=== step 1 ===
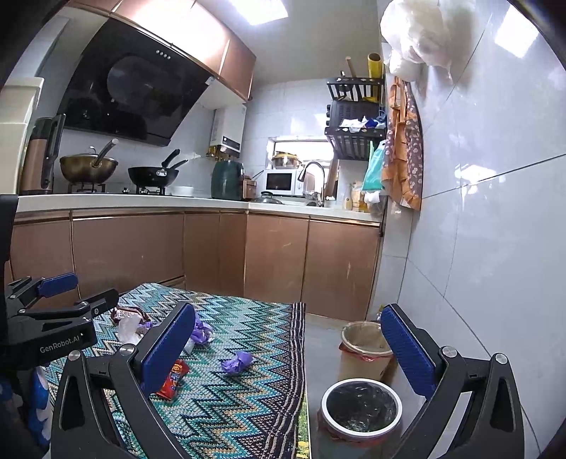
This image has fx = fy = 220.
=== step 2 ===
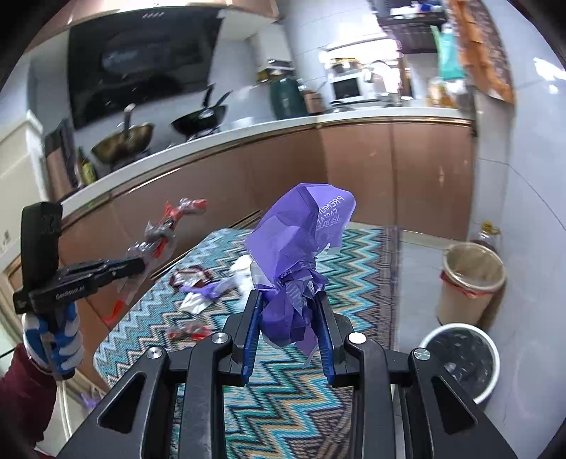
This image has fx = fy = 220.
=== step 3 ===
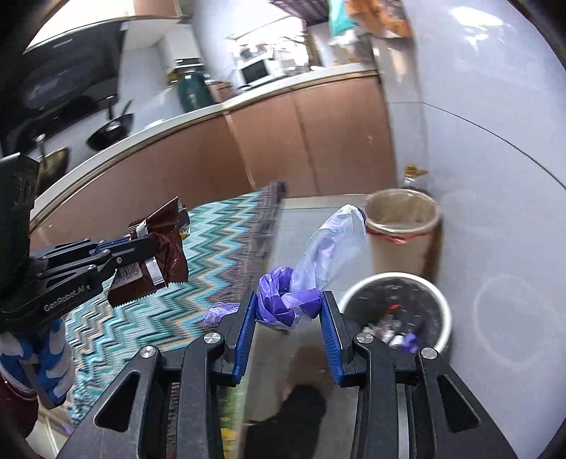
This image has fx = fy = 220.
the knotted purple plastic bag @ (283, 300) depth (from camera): 10.5 cm.
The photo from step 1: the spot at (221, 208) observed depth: 123.3 cm.
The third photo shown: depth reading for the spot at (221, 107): 109.7 cm.
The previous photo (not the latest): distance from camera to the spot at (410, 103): 118.1 cm.
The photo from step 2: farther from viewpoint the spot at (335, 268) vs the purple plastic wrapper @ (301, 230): The spot at (335, 268).
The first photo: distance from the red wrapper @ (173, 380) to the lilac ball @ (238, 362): 12.8 cm.
